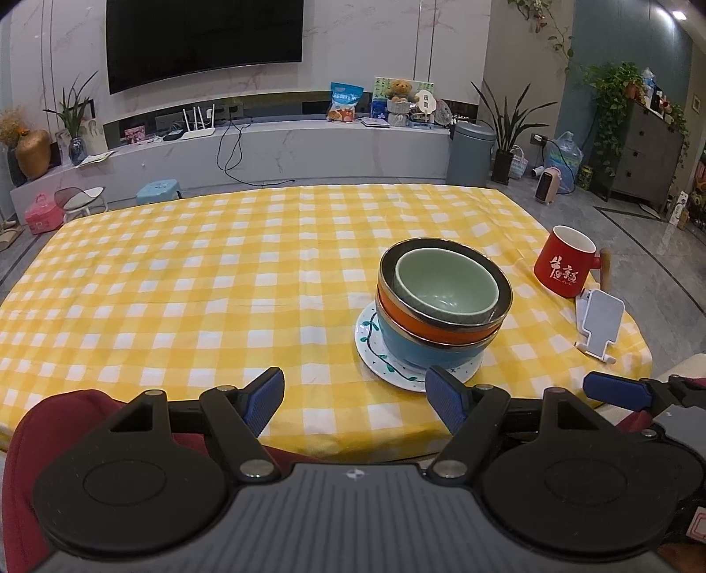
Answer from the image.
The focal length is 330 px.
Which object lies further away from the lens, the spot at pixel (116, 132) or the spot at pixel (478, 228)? The spot at pixel (116, 132), I'd say.
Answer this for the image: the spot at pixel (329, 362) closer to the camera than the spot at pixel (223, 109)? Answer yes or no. Yes.
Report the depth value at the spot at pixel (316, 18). Approximately 1.4 m.
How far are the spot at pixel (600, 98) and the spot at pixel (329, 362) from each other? 3.0 m or so.
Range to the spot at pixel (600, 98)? 1.8 m or so.
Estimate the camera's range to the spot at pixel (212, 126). Roughly 1.7 m from the viewpoint.
